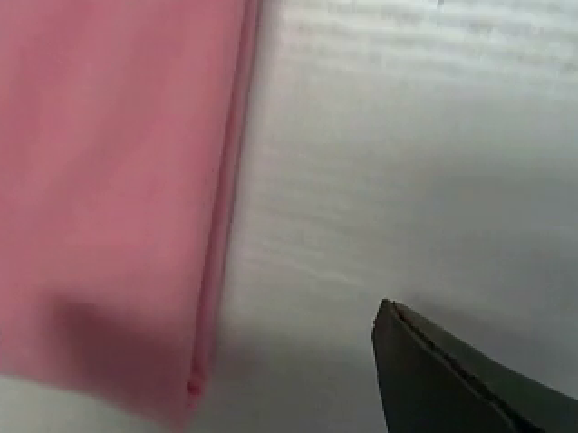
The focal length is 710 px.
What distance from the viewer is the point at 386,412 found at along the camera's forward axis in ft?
0.472

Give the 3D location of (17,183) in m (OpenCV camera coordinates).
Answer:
(-0.076, -0.009, 0.192)

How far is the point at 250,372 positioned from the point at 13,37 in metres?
0.110

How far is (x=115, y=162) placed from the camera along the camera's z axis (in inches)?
7.26

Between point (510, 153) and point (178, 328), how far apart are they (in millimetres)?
91

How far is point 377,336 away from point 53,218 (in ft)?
0.308

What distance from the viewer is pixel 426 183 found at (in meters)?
0.167

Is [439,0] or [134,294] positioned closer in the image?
[439,0]

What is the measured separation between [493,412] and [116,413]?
0.131 metres

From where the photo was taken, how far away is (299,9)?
0.553 feet

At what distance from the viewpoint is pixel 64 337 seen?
194mm

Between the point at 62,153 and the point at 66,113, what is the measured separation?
0.035 ft

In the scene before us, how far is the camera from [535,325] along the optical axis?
16.6 centimetres

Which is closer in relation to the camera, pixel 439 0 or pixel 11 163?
pixel 439 0

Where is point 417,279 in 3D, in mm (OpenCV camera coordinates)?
(30, 15, 171)

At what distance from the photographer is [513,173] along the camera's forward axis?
16.3 cm

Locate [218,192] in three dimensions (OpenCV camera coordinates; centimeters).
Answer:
(-1.8, -0.6, 17.8)

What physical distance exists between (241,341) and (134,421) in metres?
0.041

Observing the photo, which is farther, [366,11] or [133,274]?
[133,274]

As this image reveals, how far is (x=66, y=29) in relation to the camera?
18.3 cm

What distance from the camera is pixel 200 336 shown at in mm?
184
